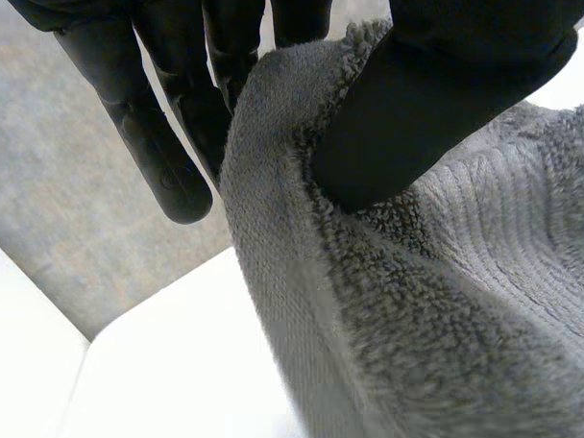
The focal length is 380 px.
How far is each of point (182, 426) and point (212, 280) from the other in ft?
0.810

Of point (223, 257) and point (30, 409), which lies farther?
point (223, 257)

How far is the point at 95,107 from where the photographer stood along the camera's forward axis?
54.8 centimetres

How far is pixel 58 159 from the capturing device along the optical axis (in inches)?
21.73

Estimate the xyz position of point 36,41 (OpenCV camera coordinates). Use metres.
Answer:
(-0.350, -0.243, 0.505)

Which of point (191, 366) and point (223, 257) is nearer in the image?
point (191, 366)

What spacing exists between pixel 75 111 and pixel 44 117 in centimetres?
4.2

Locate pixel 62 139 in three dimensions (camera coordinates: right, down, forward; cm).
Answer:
(-33.8, -11.7, 54.7)

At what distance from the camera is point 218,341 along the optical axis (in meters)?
0.458

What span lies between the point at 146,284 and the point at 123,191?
0.165 meters

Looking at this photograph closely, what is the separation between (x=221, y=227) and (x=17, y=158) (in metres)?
0.317

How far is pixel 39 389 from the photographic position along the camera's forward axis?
46.2 cm

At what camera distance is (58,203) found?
22.36 inches

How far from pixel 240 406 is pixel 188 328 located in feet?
0.579

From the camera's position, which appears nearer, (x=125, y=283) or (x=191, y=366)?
(x=191, y=366)

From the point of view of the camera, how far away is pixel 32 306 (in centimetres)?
54.9

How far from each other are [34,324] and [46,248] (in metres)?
0.118

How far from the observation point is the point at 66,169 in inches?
22.01

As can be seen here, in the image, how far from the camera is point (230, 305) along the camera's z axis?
0.517m

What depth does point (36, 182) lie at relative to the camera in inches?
21.68

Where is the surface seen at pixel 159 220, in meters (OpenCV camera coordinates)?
(-0.219, 0.002, 0.621)
